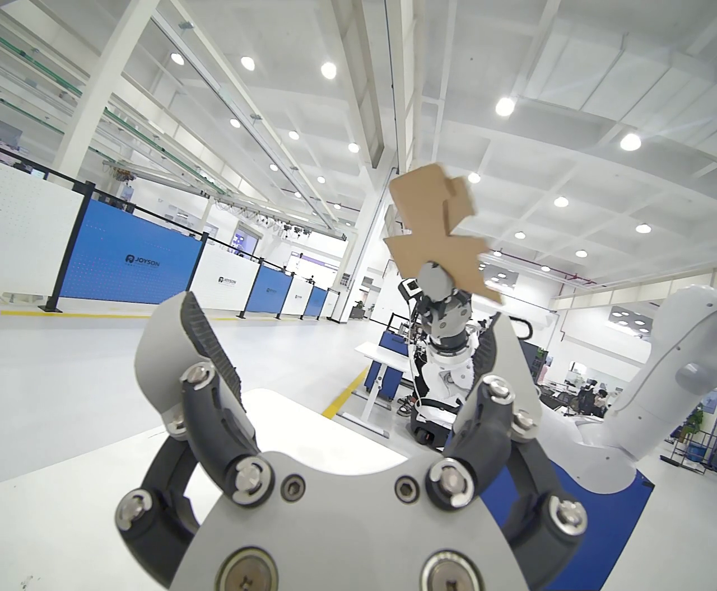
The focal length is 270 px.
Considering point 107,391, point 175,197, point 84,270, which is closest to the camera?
point 107,391

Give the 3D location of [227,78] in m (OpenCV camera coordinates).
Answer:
(-1.747, -3.219, 3.667)

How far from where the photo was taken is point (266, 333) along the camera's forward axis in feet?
13.890

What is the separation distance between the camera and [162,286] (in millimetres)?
3206

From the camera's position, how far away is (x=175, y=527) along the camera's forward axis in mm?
62

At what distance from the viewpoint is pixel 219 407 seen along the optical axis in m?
0.077

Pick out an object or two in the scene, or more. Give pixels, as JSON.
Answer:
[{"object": "carton", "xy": [433, 229]}]

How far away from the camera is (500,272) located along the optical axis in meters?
7.035

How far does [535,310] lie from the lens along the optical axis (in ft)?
21.746

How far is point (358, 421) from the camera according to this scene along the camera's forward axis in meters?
2.349

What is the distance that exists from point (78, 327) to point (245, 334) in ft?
6.085

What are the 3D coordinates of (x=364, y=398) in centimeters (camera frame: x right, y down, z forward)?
(18.1, 108.9, 303.5)

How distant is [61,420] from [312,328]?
4.886 meters

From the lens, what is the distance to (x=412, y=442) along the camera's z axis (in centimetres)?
238.4

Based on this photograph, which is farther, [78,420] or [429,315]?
[78,420]

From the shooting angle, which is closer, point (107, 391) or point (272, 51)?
point (107, 391)

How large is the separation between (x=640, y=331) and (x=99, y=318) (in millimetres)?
9442

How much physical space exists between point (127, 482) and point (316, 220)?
6.749m
